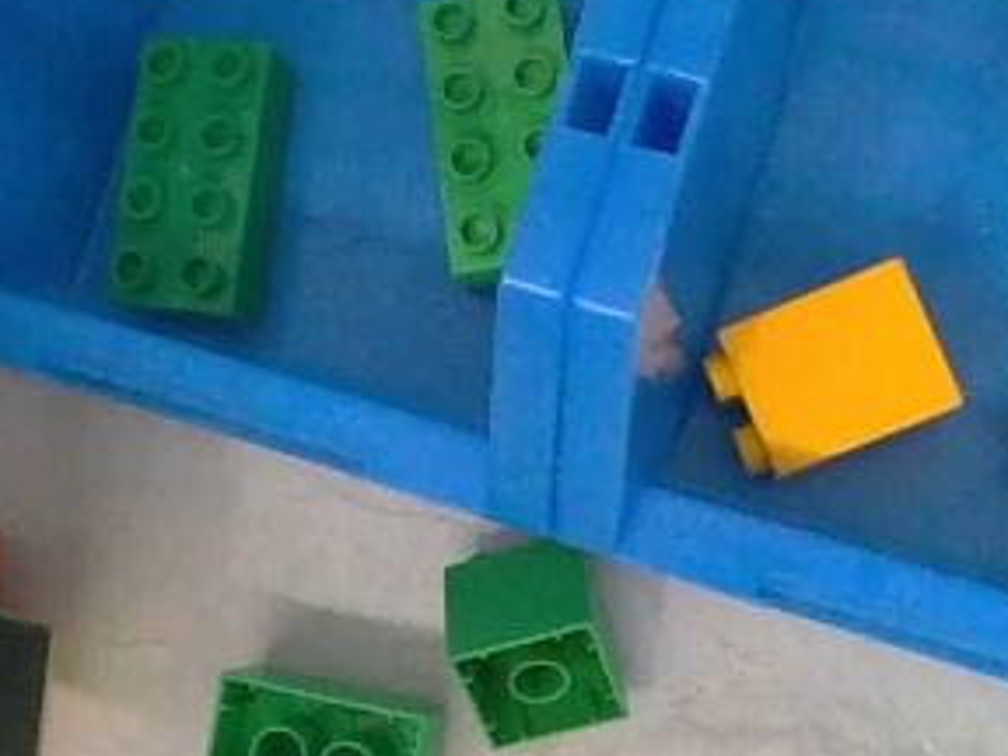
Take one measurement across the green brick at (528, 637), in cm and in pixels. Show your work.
Real size: about 4.0 cm
Edges: (507, 551), (552, 731)
Apparent size = sqrt((552 - 507)^2 + (731 - 551)^2) = 186 px
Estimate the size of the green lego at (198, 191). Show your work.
Real size: about 6.2 cm
Edges: (183, 314), (218, 43)
Apparent size = sqrt((218 - 183)^2 + (314 - 43)^2) = 273 px
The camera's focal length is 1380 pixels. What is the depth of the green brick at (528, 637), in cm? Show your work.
Depth = focal length * real size / apparent size = 1380 * 4.0 / 186 = 29.7 cm
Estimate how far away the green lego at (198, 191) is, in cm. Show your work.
Depth = focal length * real size / apparent size = 1380 * 6.2 / 273 = 31.3 cm
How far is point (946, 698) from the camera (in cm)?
29.4
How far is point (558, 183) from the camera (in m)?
0.21
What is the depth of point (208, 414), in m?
0.28
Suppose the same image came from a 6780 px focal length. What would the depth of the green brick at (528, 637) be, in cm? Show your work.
Depth = focal length * real size / apparent size = 6780 * 4.0 / 186 = 145.8 cm
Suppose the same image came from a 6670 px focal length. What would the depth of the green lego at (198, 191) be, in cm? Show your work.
Depth = focal length * real size / apparent size = 6670 * 6.2 / 273 = 151.5 cm
